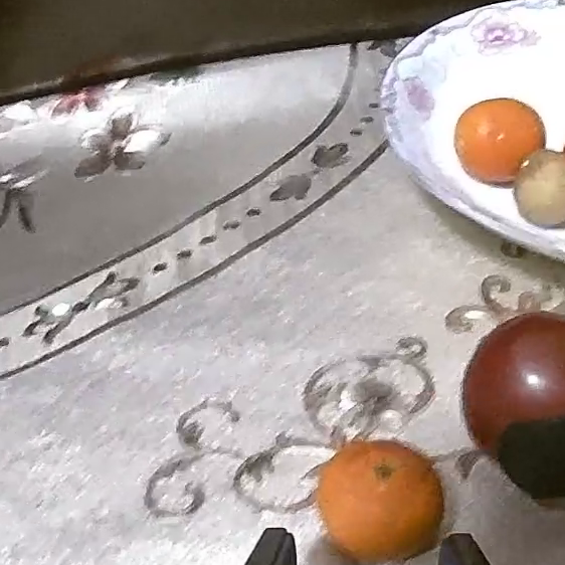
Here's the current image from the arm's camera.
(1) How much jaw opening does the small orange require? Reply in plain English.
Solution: roughly 31 mm
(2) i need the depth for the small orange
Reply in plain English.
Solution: Around 173 mm.
